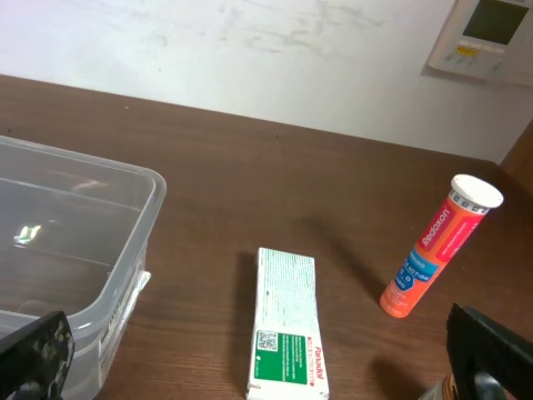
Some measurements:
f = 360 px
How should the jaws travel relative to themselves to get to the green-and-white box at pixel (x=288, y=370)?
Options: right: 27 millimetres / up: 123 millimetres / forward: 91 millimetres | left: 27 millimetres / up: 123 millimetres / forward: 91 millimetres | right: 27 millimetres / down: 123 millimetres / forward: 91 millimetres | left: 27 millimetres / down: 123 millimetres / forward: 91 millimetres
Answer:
right: 27 millimetres / down: 123 millimetres / forward: 91 millimetres
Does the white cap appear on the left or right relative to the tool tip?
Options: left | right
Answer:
right
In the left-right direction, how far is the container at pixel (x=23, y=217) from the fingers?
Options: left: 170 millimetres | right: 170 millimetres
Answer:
left: 170 millimetres
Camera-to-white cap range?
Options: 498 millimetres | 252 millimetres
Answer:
252 millimetres
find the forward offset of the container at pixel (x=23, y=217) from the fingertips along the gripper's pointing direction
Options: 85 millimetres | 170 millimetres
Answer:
170 millimetres
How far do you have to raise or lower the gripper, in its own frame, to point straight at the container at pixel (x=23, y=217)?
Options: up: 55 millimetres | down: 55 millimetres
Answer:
down: 55 millimetres
